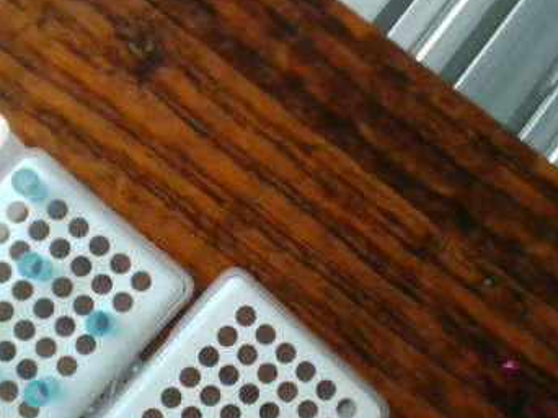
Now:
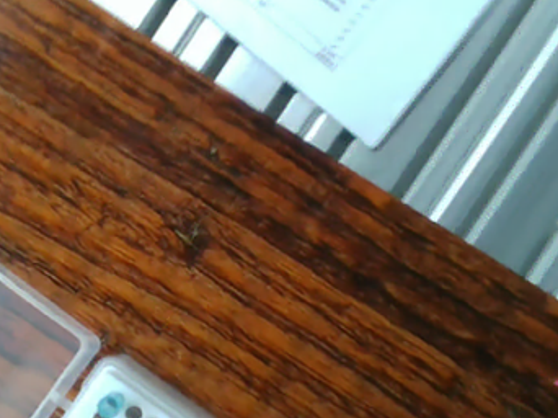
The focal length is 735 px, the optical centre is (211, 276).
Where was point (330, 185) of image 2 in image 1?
[306, 8]
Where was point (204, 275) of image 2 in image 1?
[156, 96]
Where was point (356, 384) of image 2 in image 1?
[318, 235]
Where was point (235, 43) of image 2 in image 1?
out of view
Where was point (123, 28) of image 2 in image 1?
out of view
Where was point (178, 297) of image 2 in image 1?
[124, 118]
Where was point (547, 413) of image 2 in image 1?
[527, 285]
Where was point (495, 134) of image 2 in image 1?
out of view
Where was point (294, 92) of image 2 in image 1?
out of view
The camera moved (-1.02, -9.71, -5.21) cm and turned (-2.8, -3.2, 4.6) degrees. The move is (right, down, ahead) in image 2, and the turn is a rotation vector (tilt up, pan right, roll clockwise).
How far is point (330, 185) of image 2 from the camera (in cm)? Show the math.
In image 1: (306, 8)
Lens distortion: small
With the camera's turn undone = (306, 8) rotated by (2.8, 3.2, -4.6) degrees = (326, -45)
Shift in y = -45 - 185 = -230 px
Pixels from centre = -45 - 276 = -321 px
Depth = (focal length · move down - pixels from centre · move ahead) / shift = (735 · (-9.71) - (-321) · (-5.21)) / (-230) = (-7136.85 - 1672.41) / (-230) = -8809.26 / (-230) = 38.3 cm
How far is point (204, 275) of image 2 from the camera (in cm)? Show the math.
In image 1: (156, 96)
Lens distortion: small
With the camera's turn undone = (156, 96) rotated by (2.8, 3.2, -4.6) degrees = (181, 62)
Shift in y = 62 - 275 = -213 px
Pixels from centre = 62 - 276 = -214 px
Depth = (focal length · move down - pixels from centre · move ahead) / shift = (735 · (-9.71) - (-214) · (-5.21)) / (-213) = (-7136.85 - 1114.94) / (-213) = -8251.79 / (-213) = 38.7 cm
